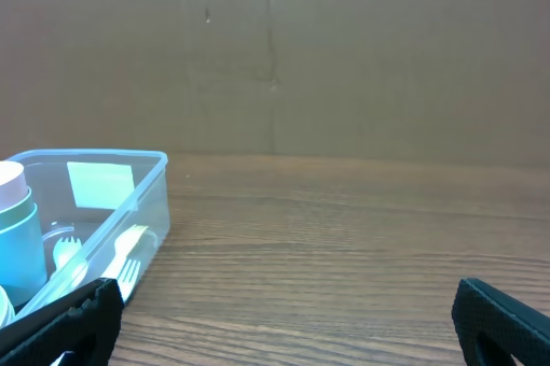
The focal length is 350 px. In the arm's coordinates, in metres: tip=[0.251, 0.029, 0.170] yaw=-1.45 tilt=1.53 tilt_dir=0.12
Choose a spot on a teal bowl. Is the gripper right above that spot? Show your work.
Teal bowl: at (1, 220)
Going straight down, the gripper lands: below the picture
Error right in the picture ≈ -0.234 m
Error up in the picture ≈ 0.165 m
Picture right, in the arm's axes = (cos(yaw), sin(yaw)) = (cos(-1.45), sin(-1.45)) = (0.121, -0.993)
Picture up, in the arm's axes = (-sin(yaw), cos(yaw)) = (0.993, 0.121)
Move = error right × picture right + error up × picture up = -0.234 × (0.121, -0.993) + 0.165 × (0.993, 0.121) = (0.136, 0.252) m
Target = tip + move = (0.251, 0.029) + (0.136, 0.252) = (0.387, 0.281) m
Length of the move = √(0.136² + 0.252²) = 0.286 m
Lined up (within 0.02 m)? 0.286 ≥ 0.02, so no
